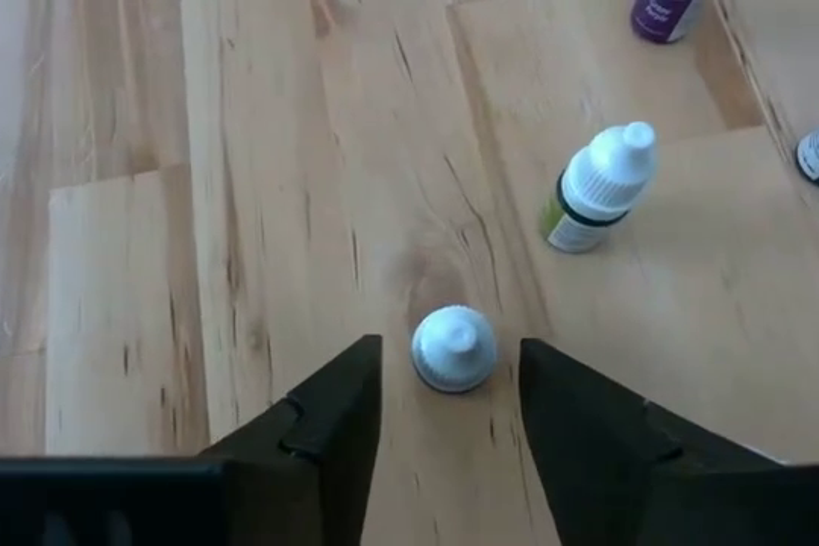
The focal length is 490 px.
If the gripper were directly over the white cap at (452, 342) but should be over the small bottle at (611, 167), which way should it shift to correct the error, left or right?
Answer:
right
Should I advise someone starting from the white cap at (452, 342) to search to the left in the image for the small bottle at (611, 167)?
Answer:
no
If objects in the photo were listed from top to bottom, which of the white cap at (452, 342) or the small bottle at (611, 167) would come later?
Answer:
the white cap
